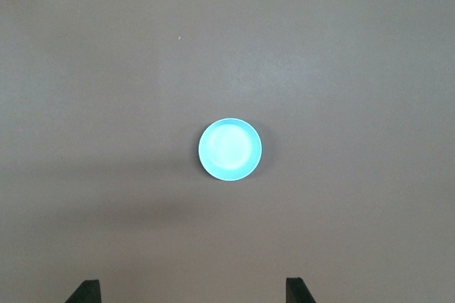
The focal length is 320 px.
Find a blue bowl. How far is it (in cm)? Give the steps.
Pixel: (229, 146)
Opposite edges: (199, 149), (261, 149)
Apparent size = 261 − 199 = 62 px
Real size ≈ 12.1 cm
Distance from the camera = focal length × real size ÷ apparent size = 320 × 12.1 ÷ 62 = 62.5 cm
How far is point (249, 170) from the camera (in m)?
0.617
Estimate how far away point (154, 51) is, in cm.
59.5
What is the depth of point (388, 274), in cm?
68.8
